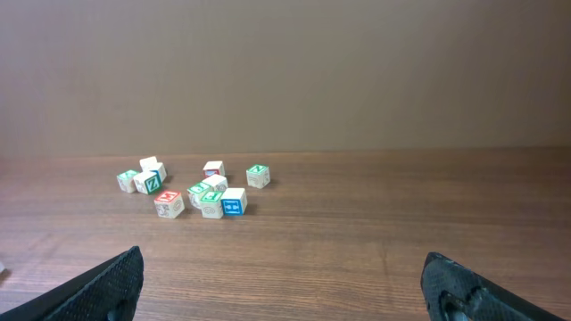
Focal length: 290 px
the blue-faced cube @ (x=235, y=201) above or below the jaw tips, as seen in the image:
above
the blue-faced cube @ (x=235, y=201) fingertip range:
34.2 cm
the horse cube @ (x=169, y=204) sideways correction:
left 17.2 cm
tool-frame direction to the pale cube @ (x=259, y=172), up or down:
down
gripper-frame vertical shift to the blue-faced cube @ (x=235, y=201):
down 16.2 cm
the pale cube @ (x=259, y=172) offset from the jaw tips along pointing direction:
37.3 cm
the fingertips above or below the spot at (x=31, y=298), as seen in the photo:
above
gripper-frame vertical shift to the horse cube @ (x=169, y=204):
down 17.1 cm
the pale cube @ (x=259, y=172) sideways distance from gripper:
left 4.3 cm
